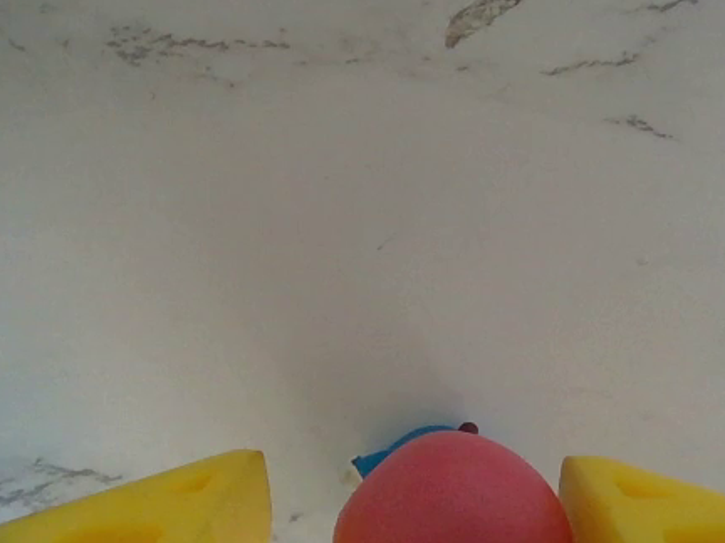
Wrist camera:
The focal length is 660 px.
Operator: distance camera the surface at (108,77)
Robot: ~11.3 cm
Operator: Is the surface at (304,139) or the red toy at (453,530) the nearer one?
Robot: the red toy at (453,530)
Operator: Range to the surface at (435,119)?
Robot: ~11.1 cm
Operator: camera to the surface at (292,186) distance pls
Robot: ~11.3 cm
